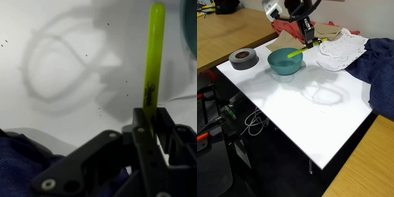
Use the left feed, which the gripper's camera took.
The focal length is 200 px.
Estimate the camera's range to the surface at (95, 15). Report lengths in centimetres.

It's 27.1 cm away.

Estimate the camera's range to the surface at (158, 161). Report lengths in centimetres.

It's 8.9 cm away.

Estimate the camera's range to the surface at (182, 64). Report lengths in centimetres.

It's 30.6 cm away.

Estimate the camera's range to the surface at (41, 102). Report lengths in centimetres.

It's 34.7 cm away.

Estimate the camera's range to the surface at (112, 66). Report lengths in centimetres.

It's 30.9 cm away.

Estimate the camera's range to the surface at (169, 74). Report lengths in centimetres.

It's 31.4 cm away.

